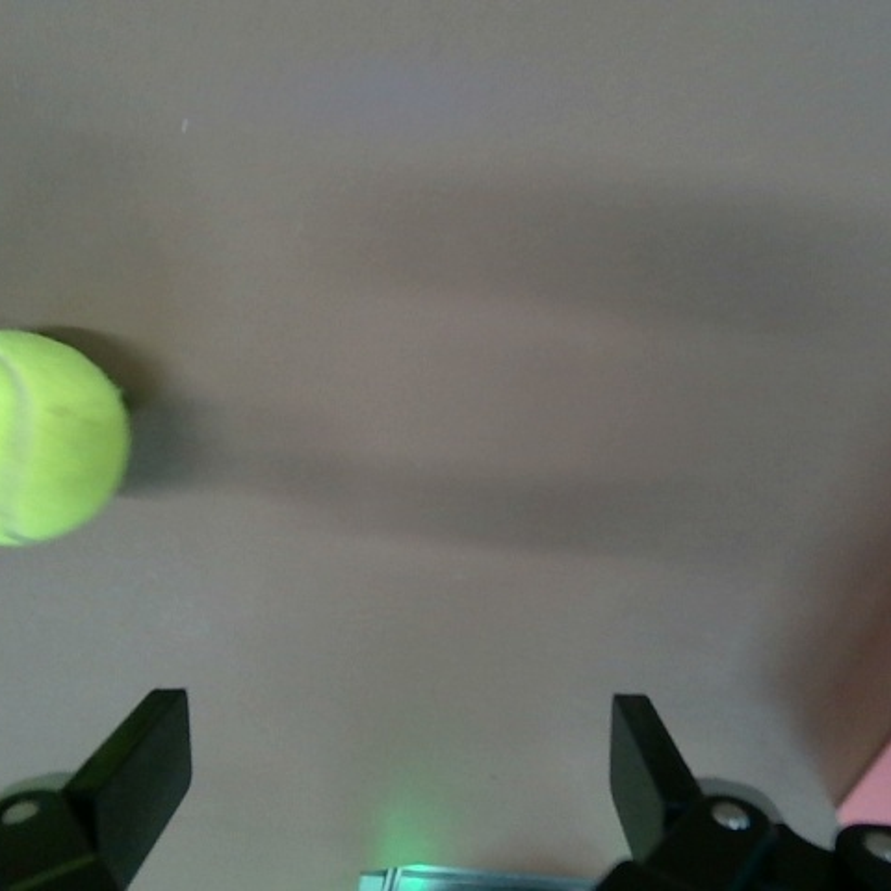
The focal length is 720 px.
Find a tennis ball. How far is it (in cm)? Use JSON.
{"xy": [0, 426], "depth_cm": 20.6}
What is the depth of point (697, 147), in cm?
21.3
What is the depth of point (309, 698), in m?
0.34
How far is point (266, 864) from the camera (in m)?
0.42
